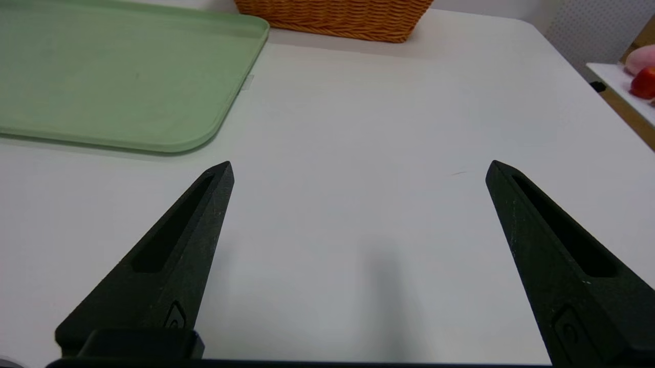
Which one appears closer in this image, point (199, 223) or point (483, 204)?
point (199, 223)

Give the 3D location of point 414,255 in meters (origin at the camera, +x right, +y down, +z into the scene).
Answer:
(0.053, 0.043, 0.212)

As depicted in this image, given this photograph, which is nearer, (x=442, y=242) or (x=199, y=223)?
(x=199, y=223)

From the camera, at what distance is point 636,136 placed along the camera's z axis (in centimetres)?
33.5

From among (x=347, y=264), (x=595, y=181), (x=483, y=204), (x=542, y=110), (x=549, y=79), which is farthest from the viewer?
(x=549, y=79)

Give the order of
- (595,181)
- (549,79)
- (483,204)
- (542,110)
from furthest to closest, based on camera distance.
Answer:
(549,79) > (542,110) > (595,181) > (483,204)

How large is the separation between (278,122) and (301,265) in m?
0.145

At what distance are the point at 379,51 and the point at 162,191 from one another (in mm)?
308

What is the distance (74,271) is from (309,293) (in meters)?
0.133

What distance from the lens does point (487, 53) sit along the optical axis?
44.0 cm

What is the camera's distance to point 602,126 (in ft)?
1.129

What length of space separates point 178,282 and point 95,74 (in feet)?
1.093

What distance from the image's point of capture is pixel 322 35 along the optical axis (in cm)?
43.7

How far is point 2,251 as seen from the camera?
7.48 inches

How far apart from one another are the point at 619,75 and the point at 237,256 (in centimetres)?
133.9

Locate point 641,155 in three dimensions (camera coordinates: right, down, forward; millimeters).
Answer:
(295, -31, 313)

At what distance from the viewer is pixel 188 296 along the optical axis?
0.281ft

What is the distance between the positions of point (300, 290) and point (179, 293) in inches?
4.55

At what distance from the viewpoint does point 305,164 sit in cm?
26.2

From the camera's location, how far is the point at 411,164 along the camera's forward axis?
0.273 metres

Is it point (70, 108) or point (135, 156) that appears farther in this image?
point (70, 108)

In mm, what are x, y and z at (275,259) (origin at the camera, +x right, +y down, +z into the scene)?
(-33, 44, 202)

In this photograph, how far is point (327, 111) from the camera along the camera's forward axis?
31.5 centimetres
